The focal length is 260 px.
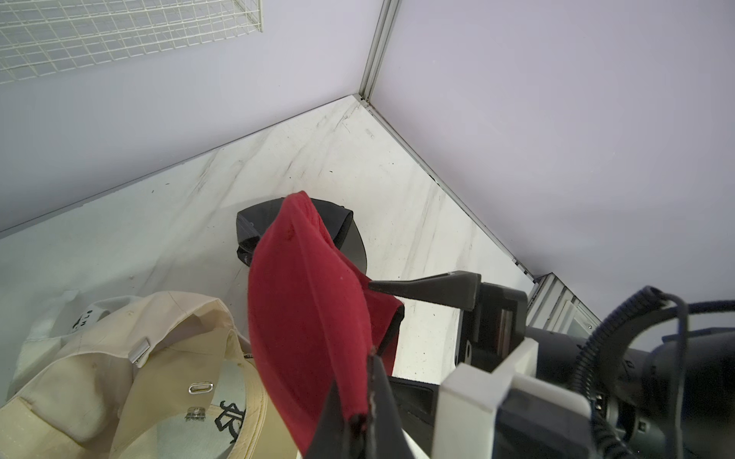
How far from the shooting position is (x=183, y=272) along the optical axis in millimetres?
451

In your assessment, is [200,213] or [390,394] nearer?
[390,394]

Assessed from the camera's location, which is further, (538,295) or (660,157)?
(538,295)

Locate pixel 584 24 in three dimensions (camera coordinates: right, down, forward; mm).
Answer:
(378, -322, 436)

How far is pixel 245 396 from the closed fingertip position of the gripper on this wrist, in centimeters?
34.8

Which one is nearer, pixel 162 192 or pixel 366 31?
pixel 162 192

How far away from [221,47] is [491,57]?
53.4 centimetres

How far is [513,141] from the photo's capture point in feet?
1.962

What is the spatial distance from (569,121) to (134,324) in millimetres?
779

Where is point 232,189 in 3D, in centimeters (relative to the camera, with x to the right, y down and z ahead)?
(-27.1, -7.4, 54.4)

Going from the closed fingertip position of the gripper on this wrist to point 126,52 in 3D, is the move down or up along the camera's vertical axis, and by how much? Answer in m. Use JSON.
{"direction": "up", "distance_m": 0.283}

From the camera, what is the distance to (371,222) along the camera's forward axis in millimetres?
602

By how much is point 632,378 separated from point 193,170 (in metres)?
0.665

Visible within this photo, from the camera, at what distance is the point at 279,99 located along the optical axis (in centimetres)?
62.2

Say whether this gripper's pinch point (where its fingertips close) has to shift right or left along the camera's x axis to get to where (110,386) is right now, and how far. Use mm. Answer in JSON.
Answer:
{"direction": "left", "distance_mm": 314}

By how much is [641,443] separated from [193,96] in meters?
0.669

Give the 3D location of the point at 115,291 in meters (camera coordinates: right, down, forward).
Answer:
(-0.395, 0.098, 0.412)

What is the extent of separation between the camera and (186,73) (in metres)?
0.444

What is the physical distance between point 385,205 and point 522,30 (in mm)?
419

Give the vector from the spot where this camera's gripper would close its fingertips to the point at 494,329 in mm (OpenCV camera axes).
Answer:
(88, 13, 74)

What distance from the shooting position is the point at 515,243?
28.31 inches

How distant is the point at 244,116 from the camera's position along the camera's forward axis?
588mm

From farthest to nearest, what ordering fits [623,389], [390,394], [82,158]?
[82,158] > [623,389] > [390,394]

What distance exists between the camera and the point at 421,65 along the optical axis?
66.8 cm

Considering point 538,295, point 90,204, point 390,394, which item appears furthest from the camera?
point 538,295

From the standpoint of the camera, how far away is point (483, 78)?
0.581m

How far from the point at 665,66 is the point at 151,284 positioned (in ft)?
2.904
